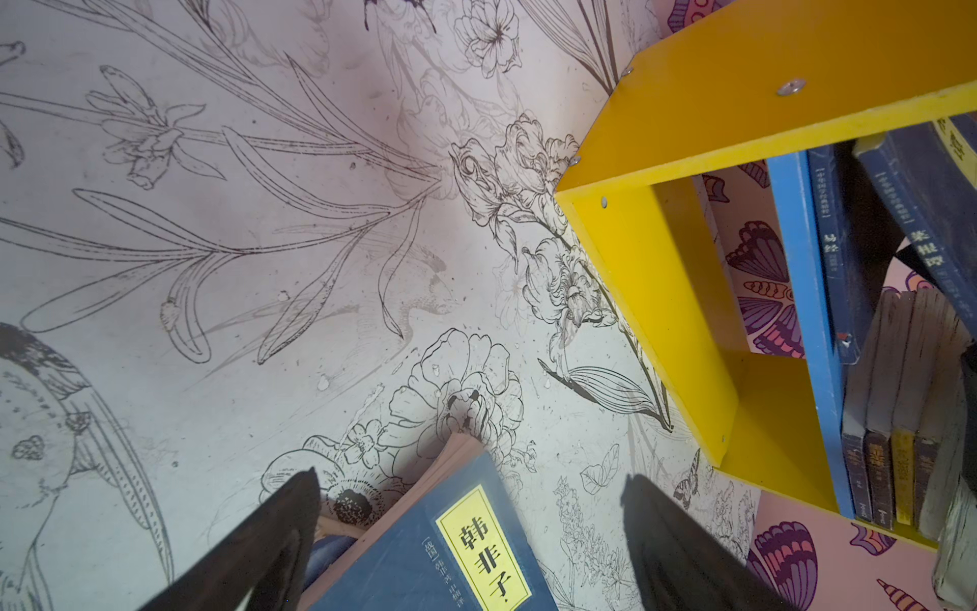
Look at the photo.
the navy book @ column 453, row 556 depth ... 19.1 centimetres.
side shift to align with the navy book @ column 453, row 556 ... 0.8 centimetres to the left.
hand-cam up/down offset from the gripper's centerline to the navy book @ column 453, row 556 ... 11.8 centimetres down.
